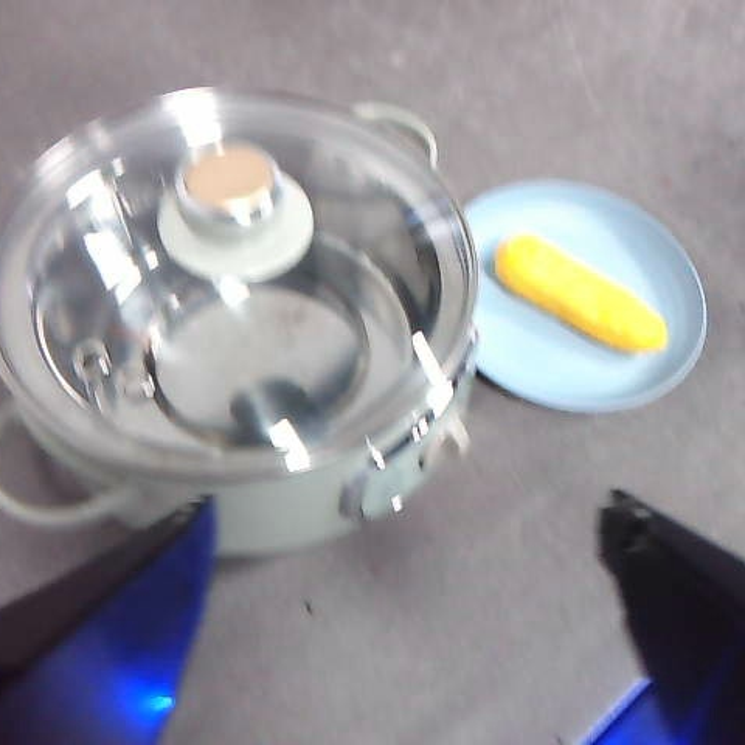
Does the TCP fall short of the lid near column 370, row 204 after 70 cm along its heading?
no

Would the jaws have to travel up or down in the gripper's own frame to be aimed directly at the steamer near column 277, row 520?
It's down in the gripper's frame.

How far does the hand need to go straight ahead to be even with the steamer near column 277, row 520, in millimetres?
I'd say 185 mm.

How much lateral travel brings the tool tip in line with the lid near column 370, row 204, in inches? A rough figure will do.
Best guess: 1 in to the left.

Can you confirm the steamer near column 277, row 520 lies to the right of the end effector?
no

